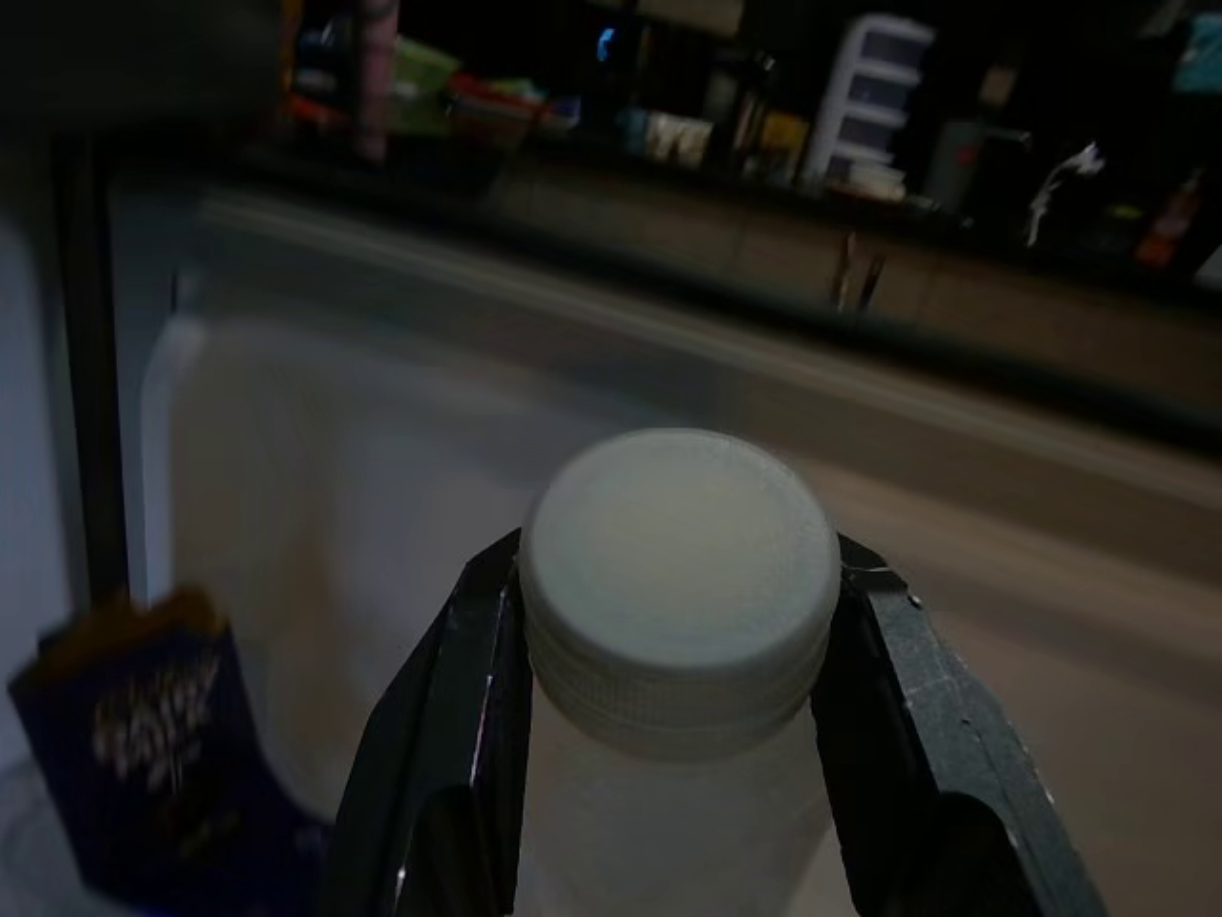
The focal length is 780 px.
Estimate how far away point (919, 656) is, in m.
0.076
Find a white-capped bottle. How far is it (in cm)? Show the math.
Pixel: (678, 602)
Endpoints: (534, 672), (815, 674)
Size in the image = √((815 - 534)² + (674 - 672)²) = 281 px
True size ≈ 3.0 cm
Distance from the camera = focal length × true size / size in the image = 780 × 3.0 / 281 = 8.3 cm
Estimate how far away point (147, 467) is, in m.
0.180
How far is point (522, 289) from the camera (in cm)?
17.1
